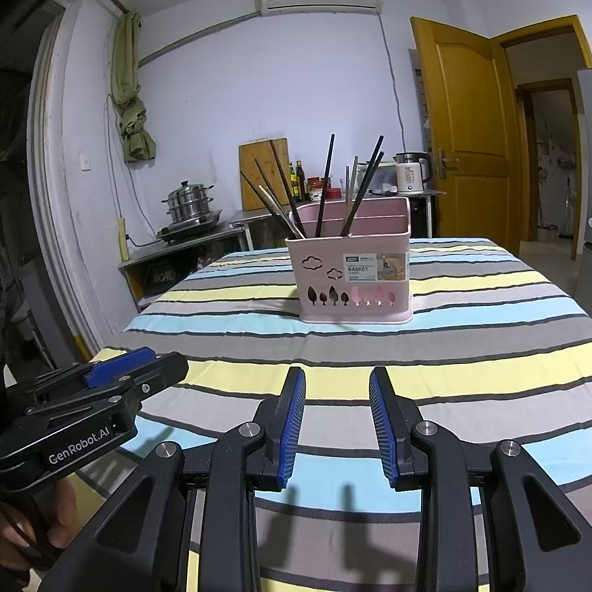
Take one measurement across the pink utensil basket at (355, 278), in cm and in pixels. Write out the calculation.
True span ≈ 13.8 cm
Edge pixels: (292, 263), (408, 260)
Span in the image = √((408 − 292)² + (263 − 260)²) = 116 px
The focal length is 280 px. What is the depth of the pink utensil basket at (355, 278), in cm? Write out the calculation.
Depth = focal length × true span ÷ span in the image = 280 × 13.8 ÷ 116 = 33.3 cm
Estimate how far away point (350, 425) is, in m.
0.211
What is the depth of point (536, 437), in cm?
15.6
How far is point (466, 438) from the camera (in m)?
0.177
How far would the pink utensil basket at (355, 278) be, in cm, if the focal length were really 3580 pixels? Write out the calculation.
Depth = focal length × true span ÷ span in the image = 3580 × 13.8 ÷ 116 = 425.9 cm
